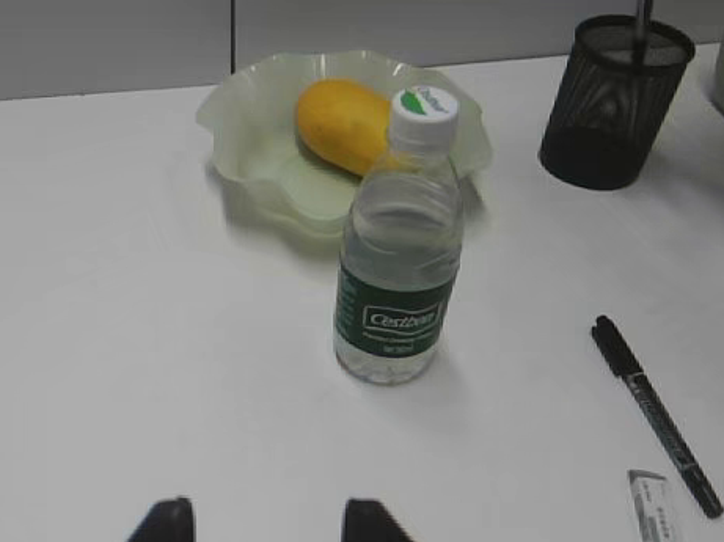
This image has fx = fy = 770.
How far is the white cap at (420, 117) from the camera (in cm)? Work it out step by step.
Actual size ≈ 2.9 cm
Edges: (389, 115), (455, 121)
Size in the image = √((455 − 389)² + (121 − 115)²) = 66 px
Distance = focal length × actual size ÷ size in the image = 770 × 2.9 ÷ 66 = 33.8 cm
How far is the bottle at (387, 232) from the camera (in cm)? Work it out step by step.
Actual size ≈ 5.8 cm
Edges: (345, 227), (461, 242)
Size in the image = √((461 − 345)² + (242 − 227)²) = 117 px
Distance = focal length × actual size ÷ size in the image = 770 × 5.8 ÷ 117 = 38.2 cm
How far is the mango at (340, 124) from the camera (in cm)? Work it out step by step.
Actual size ≈ 6.0 cm
Edges: (325, 159), (359, 84)
Size in the image = √((359 − 325)² + (159 − 84)²) = 82 px
Distance = focal length × actual size ÷ size in the image = 770 × 6.0 ÷ 82 = 56.3 cm
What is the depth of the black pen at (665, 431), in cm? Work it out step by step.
Actual size ≈ 13.3 cm
Edges: (597, 322), (718, 514)
Size in the image = √((718 − 597)² + (514 − 322)²) = 227 px
Distance = focal length × actual size ÷ size in the image = 770 × 13.3 ÷ 227 = 45.1 cm
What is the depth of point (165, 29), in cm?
65.0
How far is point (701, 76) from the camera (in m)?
0.709
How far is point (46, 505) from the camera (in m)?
0.396
